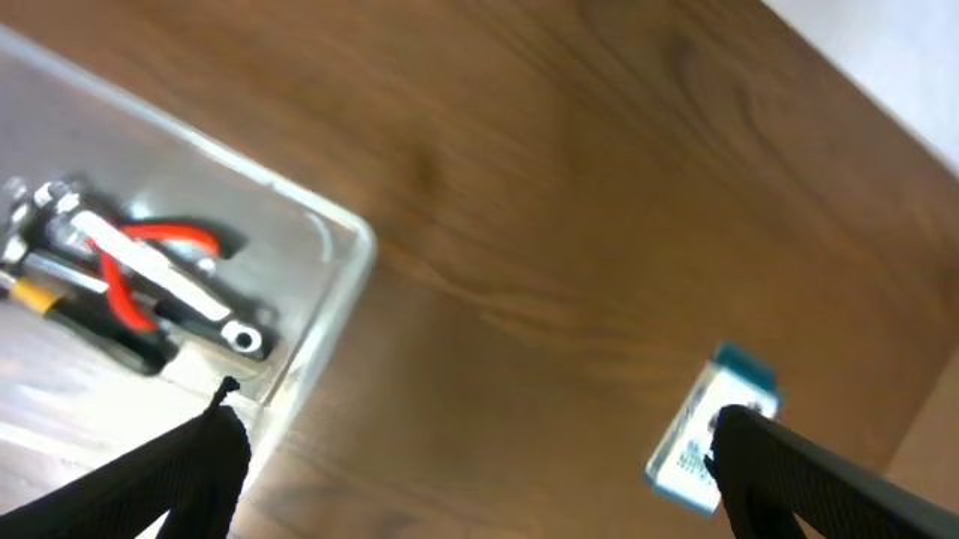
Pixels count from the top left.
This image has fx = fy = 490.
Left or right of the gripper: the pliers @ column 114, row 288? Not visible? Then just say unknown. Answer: Left.
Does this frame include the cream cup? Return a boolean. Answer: False
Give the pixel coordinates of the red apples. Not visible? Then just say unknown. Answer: unknown
